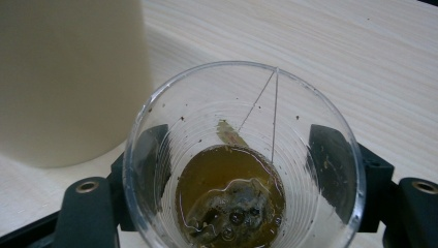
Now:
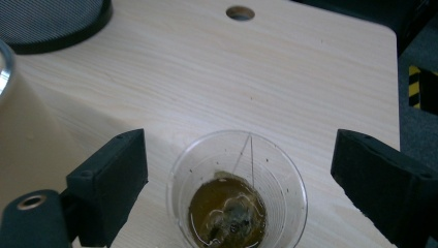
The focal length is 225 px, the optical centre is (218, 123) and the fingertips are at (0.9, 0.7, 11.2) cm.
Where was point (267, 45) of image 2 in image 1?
[302, 17]
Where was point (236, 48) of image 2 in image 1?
[266, 15]
